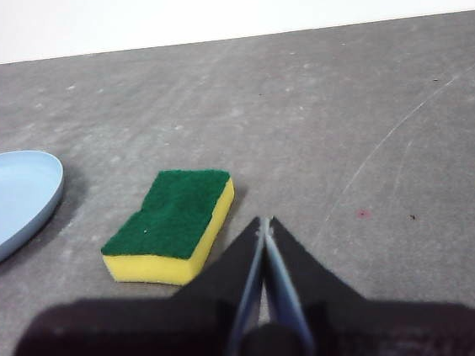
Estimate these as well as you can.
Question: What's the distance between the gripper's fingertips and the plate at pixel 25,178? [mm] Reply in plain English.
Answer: Straight-line range from the fingertips to the plate at pixel 25,178: 389 mm.

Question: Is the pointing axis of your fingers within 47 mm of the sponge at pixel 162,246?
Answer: no

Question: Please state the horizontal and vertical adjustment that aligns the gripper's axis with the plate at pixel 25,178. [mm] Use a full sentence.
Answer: In the gripper's frame, pointing the fingers straight at the plate at pixel 25,178 calls for a shift of 263 mm to the left and 106 mm down.

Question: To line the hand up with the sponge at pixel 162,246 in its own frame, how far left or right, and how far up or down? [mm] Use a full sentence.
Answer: The alignment correction needed for the sponge at pixel 162,246 in the gripper frame is 71 mm to the left and 84 mm down.

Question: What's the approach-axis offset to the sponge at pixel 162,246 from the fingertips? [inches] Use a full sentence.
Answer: The sponge at pixel 162,246 lies ahead of the gripper tips, along the gripper axis, by 4.2 in.

